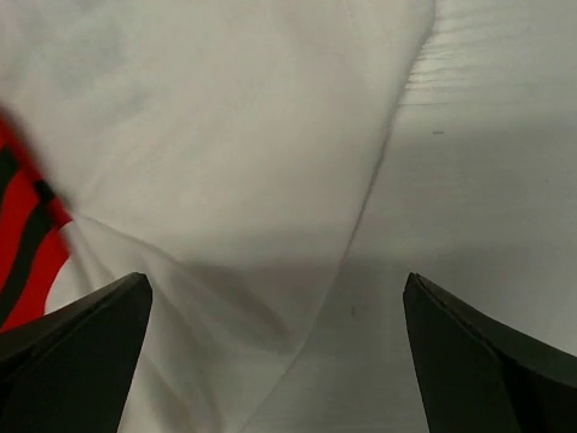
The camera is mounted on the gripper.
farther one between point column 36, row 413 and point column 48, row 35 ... Point column 48, row 35
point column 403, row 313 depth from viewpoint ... 17 centimetres
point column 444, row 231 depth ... 16 centimetres
